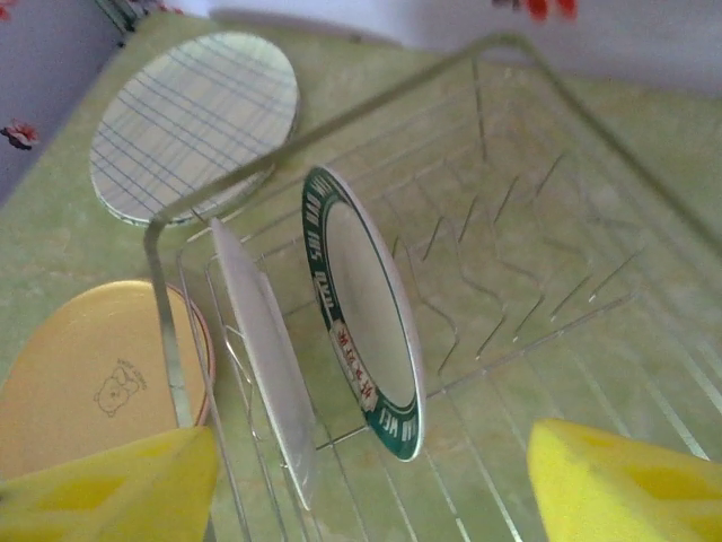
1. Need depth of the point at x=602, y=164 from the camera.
Approx. 36.7 cm.
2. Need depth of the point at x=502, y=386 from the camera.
Approx. 32.4 cm.
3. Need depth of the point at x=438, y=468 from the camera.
Approx. 31.5 cm.
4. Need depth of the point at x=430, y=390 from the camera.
Approx. 33.7 cm.
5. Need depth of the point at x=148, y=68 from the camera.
Approx. 53.7 cm.
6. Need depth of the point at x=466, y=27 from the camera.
Approx. 41.7 cm.
